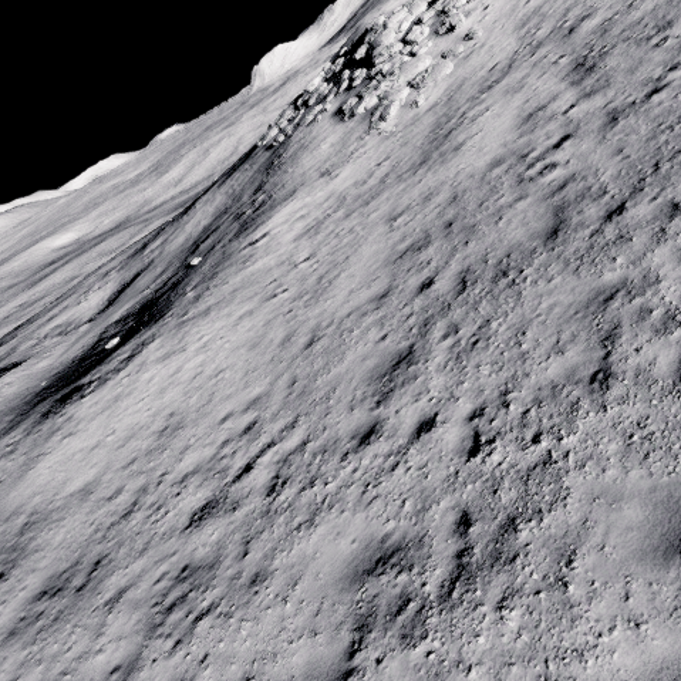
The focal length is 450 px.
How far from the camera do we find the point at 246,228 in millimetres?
21255

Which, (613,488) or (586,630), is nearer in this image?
(586,630)

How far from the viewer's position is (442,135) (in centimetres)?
1608

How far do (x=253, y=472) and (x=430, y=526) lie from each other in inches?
171

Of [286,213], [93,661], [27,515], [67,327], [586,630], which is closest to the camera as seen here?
[586,630]

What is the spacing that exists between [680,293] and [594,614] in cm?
517

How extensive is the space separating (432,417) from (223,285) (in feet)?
38.8

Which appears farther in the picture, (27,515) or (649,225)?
(27,515)

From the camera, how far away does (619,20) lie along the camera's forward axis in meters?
14.3

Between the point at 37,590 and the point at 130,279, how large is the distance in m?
24.3

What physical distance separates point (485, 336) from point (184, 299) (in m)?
13.5

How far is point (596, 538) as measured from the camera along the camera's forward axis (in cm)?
528

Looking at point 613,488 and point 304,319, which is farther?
point 304,319

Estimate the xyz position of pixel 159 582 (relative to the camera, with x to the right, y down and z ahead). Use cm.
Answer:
(-343, 463, 859)

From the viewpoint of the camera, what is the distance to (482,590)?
5.53 meters

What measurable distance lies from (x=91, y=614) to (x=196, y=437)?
4169 mm

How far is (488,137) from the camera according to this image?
14.2 m

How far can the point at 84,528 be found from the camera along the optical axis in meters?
11.1

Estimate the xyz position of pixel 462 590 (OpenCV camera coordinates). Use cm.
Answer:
(161, 329, 566)

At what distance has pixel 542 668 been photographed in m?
4.63

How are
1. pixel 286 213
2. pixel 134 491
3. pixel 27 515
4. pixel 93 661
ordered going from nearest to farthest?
pixel 93 661 → pixel 134 491 → pixel 27 515 → pixel 286 213

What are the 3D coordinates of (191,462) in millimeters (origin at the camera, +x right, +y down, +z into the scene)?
(-3531, 2943, 10881)

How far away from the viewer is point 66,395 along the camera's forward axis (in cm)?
1744
